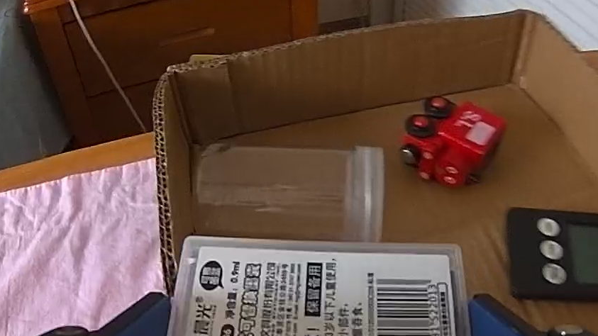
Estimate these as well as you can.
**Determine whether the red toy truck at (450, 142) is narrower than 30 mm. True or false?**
False

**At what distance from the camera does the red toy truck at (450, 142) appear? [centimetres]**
Approx. 29.4 cm

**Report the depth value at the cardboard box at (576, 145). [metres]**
Approx. 0.319 m

